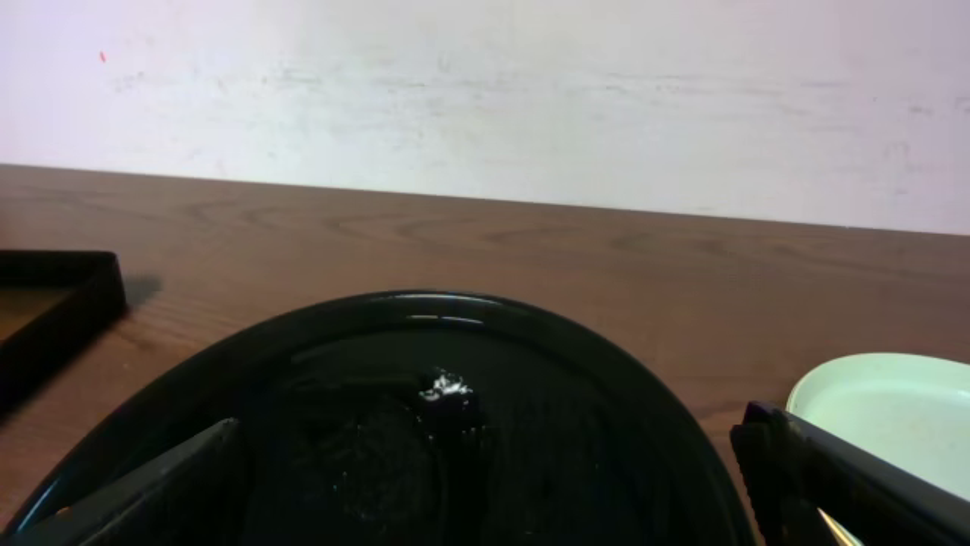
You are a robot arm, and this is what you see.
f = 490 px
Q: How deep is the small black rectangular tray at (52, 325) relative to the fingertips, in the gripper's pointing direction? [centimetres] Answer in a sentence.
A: The remaining forward travel before the fingers are even with the small black rectangular tray at (52, 325) is 23.8 centimetres.
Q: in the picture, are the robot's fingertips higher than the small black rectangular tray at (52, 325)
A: No.
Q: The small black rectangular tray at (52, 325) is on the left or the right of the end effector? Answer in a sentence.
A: To reach the small black rectangular tray at (52, 325), the hand has to go left.
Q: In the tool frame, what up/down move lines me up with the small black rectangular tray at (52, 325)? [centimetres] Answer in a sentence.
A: For the arm to point straight at the small black rectangular tray at (52, 325), its up/down shift in the tool frame is 11.6 centimetres down.
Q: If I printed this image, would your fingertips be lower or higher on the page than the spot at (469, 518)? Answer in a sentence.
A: The fingertips are higher in the image.
